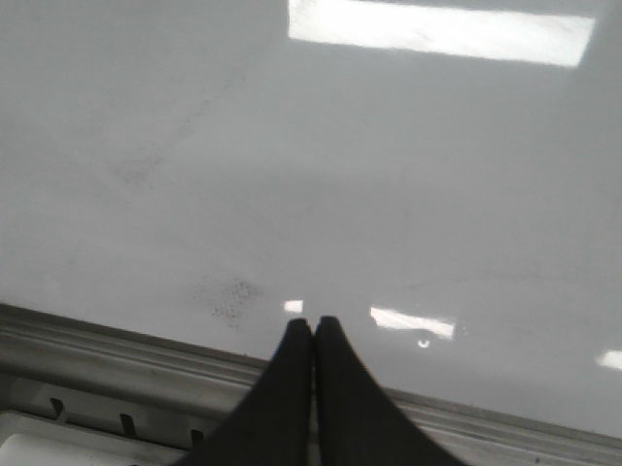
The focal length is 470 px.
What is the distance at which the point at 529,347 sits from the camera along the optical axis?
0.490 feet

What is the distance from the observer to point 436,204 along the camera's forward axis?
155 mm

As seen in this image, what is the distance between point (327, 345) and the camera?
99mm

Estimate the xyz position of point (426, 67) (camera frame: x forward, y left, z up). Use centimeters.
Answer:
(15.9, -3.7, 5.2)

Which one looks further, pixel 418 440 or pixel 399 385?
pixel 399 385

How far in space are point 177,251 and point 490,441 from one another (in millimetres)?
113

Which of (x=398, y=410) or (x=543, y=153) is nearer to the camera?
(x=398, y=410)

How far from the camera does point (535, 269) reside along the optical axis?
0.151 meters

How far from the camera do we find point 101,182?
0.534ft

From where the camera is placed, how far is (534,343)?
0.149m

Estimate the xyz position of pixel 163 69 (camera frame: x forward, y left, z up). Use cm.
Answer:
(16.5, 5.2, 5.3)

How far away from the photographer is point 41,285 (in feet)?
0.526

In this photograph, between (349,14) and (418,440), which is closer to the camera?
(418,440)

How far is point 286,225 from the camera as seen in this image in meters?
0.158

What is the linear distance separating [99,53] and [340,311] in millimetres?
121

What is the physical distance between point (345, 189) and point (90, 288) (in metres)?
0.091

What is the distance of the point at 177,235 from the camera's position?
0.524ft

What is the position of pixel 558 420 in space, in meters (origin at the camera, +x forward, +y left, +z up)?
(0.147, -0.075, -0.061)

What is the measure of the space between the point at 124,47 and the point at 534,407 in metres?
0.178

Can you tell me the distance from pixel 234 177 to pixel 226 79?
1.34 inches

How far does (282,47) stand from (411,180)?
63mm
